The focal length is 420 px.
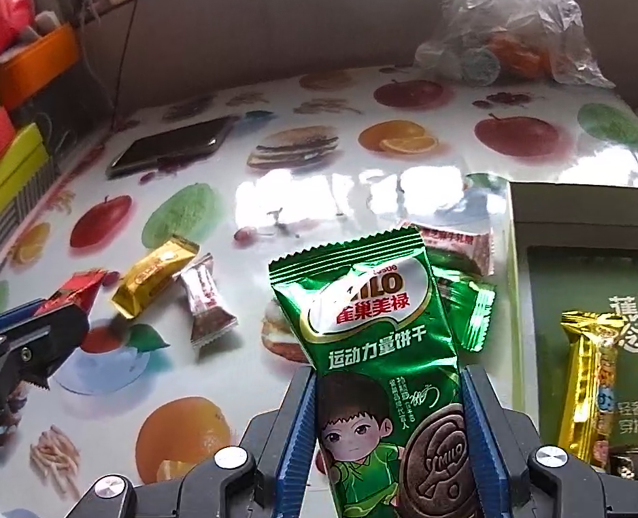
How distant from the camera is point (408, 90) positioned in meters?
0.46

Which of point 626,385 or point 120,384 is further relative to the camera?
point 120,384

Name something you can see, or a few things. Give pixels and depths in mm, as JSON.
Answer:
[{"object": "green Milo biscuit packet", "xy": [367, 322], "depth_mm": 123}]

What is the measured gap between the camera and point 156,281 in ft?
0.98

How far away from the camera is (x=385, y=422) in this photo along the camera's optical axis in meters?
0.11

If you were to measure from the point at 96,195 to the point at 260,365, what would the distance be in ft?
1.18

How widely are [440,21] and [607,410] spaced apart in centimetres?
45.6

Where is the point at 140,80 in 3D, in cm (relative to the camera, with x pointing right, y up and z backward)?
(-31.7, 30.2, -63.0)

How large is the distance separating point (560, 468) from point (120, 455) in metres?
0.24

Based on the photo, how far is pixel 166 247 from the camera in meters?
0.32

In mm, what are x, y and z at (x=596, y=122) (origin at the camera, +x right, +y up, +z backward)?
(278, 145, -343)

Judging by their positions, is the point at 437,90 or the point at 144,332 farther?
the point at 437,90

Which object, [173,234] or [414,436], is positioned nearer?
[414,436]

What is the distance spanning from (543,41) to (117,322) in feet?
1.59

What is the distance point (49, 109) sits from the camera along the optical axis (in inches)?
22.92

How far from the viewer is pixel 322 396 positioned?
0.11 m

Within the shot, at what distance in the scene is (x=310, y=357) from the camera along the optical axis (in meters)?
0.12

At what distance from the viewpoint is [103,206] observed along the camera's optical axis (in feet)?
1.42
